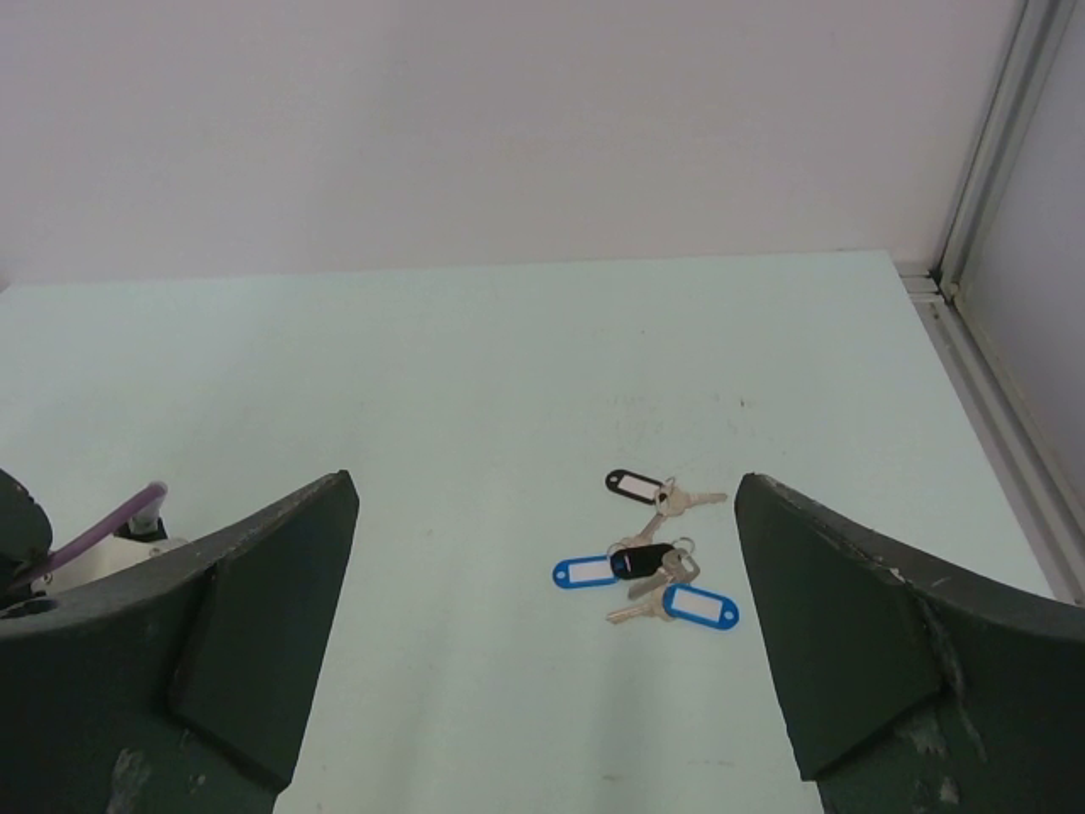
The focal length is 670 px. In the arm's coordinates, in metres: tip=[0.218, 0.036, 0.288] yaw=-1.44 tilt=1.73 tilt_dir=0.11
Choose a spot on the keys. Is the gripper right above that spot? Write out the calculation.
Keys: pixel (653, 568)
Spot straight below the gripper: below the picture
Gap right in the picture ≈ 0.036 m
Gap up in the picture ≈ 0.165 m
Picture right, in the arm's axes = (cos(yaw), sin(yaw)) = (cos(-1.44), sin(-1.44)) = (0.130, -0.991)
Picture up, in the arm's axes = (-sin(yaw), cos(yaw)) = (0.991, 0.130)
Move = gap right * picture right + gap up * picture up = 0.036 * (0.130, -0.991) + 0.165 * (0.991, 0.130) = (0.168, -0.014) m
New position = tip + move = (0.218, 0.036) + (0.168, -0.014) = (0.386, 0.022) m
Distance to move = sqrt(0.168^2 + (-0.014)^2) = 0.169 m
Lined up (within 0.02 m)? 0.169 >= 0.02, so no
